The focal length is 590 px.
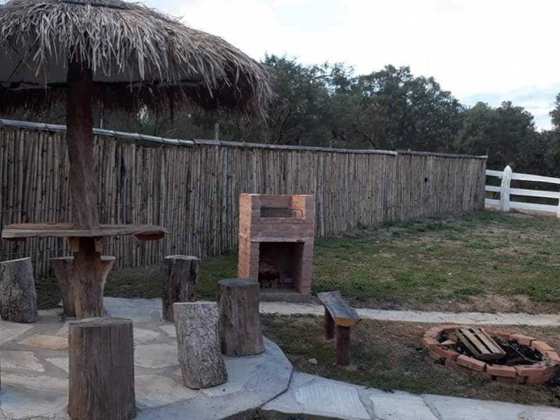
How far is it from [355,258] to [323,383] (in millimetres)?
5192

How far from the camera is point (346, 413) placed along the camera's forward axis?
12.1 ft

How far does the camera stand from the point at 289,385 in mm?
4027

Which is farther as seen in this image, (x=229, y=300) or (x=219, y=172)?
(x=219, y=172)

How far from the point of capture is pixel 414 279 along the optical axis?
313 inches

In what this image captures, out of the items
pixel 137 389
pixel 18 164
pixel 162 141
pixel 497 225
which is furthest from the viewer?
pixel 497 225

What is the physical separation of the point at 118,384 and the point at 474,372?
287 cm

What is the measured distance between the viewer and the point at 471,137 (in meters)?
25.2

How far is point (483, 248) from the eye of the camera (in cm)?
1075

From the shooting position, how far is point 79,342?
3.09 m

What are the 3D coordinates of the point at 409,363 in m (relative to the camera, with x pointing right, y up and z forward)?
(1.07, -1.26, 4.86)

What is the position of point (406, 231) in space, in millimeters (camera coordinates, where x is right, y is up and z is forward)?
(2645, -451, 12367)

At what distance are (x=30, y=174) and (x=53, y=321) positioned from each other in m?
2.03

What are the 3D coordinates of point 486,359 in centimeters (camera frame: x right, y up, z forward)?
(168, -121, 482)

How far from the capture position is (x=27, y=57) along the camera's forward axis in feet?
13.6

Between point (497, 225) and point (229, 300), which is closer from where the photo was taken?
point (229, 300)

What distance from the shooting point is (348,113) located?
22859 millimetres

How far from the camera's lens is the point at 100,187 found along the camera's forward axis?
7.16m

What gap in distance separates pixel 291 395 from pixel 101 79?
11.5 feet

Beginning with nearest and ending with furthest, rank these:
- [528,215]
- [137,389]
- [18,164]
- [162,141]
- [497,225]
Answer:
[137,389]
[18,164]
[162,141]
[497,225]
[528,215]

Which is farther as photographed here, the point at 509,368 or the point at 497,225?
the point at 497,225

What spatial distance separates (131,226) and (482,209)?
47.8ft

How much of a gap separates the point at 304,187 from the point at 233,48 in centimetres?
607
